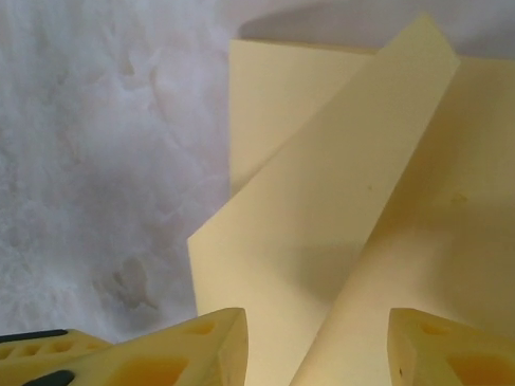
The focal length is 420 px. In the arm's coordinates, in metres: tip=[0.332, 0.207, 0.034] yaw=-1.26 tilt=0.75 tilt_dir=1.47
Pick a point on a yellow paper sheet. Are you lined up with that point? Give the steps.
Yellow paper sheet: pixel (265, 256)
Spot straight below the gripper: (372, 293)
Gap right in the picture ≈ -0.036 m
Gap up in the picture ≈ 0.003 m
Picture right, in the arm's axes = (cos(yaw), sin(yaw)) = (cos(-1.26), sin(-1.26)) = (0.306, -0.952)
Picture up, in the arm's axes = (-sin(yaw), cos(yaw)) = (0.952, 0.306)
Move = gap right × picture right + gap up × picture up = -0.036 × (0.306, -0.952) + 0.003 × (0.952, 0.306) = (-0.008, 0.035) m
Goal = tip + move = (0.332, 0.207) + (-0.008, 0.035) = (0.324, 0.242) m
Distance to move = √((-0.008)² + 0.035²) = 0.036 m
Lined up (within 0.02 m)? 0.036 ≥ 0.02, so no
